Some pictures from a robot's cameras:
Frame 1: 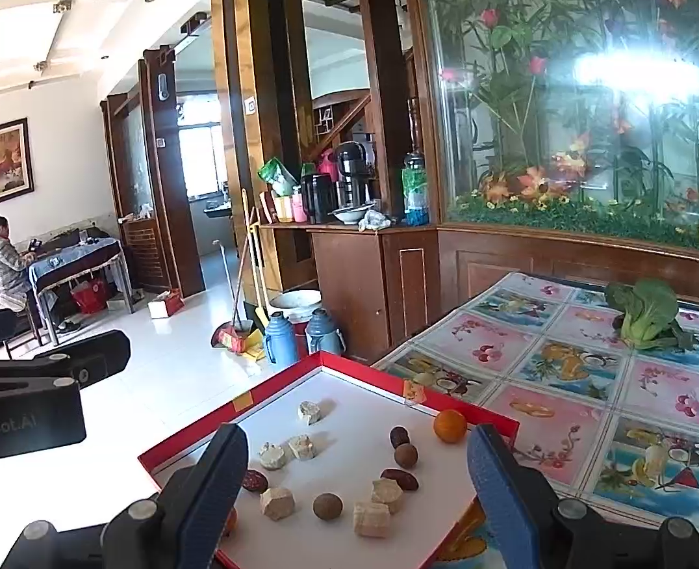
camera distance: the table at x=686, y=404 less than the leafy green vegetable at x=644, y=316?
yes
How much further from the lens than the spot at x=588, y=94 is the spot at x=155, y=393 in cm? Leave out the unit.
82.2
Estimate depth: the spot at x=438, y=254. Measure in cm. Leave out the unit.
165.4
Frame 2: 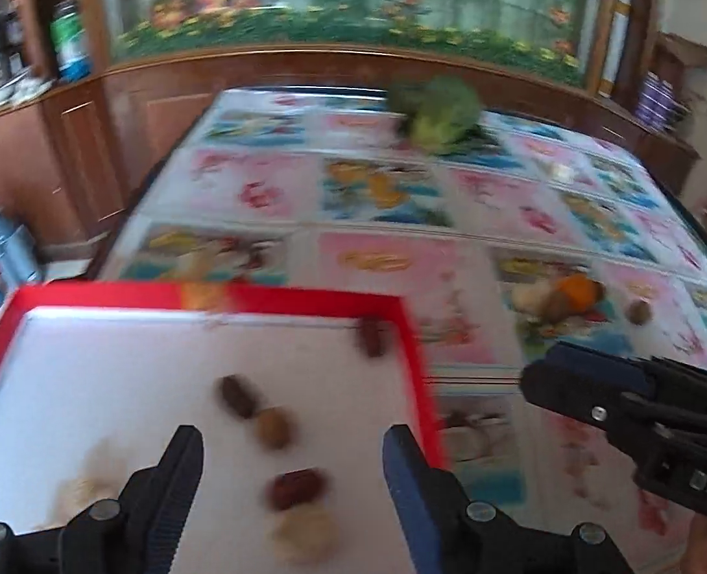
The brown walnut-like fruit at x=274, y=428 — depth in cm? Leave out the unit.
17.5
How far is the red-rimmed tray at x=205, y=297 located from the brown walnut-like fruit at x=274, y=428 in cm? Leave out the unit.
9.3
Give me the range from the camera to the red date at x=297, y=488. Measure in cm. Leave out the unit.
15.6
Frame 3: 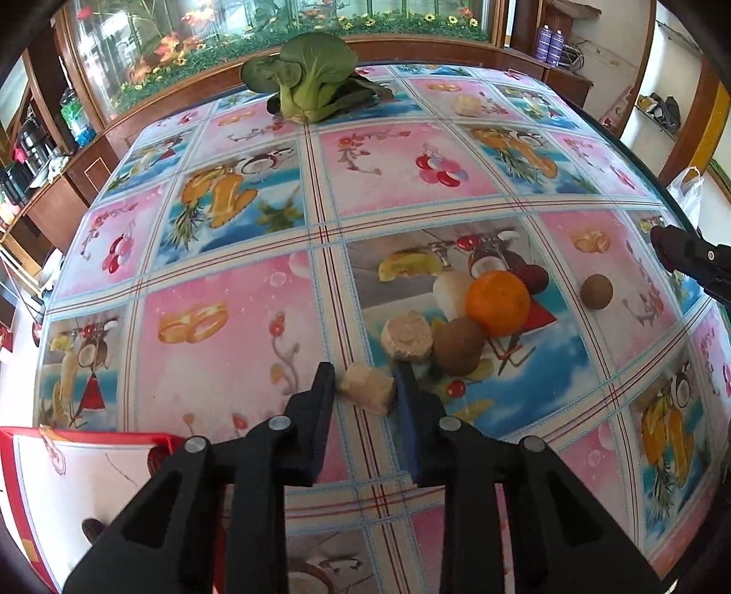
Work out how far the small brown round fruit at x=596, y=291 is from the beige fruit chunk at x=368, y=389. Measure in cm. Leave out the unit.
14.3
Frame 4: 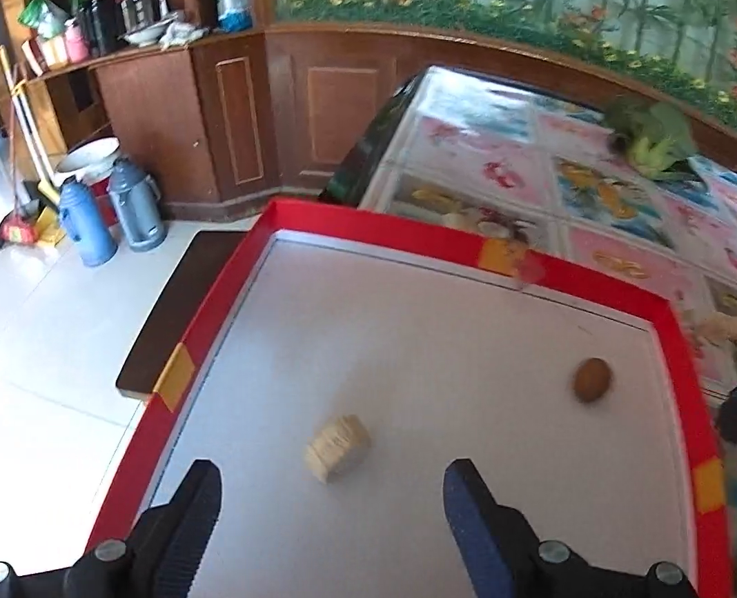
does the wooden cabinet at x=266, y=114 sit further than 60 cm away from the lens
yes
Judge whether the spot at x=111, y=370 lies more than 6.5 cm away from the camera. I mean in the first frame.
yes
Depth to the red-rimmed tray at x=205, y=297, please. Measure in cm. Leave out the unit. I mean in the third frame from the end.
22.4
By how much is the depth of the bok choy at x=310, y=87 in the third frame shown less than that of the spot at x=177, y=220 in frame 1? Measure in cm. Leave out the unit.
326.4
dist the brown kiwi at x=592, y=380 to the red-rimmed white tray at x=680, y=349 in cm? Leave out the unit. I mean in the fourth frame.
8.6
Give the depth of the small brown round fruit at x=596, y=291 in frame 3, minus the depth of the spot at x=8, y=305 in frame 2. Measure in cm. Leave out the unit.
-6.2
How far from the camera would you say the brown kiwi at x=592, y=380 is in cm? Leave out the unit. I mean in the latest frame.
18.0
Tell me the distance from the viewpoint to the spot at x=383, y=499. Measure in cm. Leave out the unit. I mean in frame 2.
17.1
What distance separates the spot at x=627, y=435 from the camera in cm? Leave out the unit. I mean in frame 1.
31.2
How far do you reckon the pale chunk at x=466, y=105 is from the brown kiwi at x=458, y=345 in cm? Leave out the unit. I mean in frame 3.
31.8
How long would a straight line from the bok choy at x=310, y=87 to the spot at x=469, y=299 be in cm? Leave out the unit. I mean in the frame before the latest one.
24.8
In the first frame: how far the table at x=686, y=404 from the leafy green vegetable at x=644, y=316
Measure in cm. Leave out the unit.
15.6
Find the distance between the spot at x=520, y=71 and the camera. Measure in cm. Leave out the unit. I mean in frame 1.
125.9
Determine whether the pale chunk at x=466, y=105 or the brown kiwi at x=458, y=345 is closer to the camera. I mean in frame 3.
brown kiwi
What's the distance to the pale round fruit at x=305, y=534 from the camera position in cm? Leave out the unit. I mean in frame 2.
14.0
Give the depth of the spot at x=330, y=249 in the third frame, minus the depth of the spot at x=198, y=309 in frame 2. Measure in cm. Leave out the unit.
-6.7
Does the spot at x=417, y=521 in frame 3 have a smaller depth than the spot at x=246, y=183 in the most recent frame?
yes
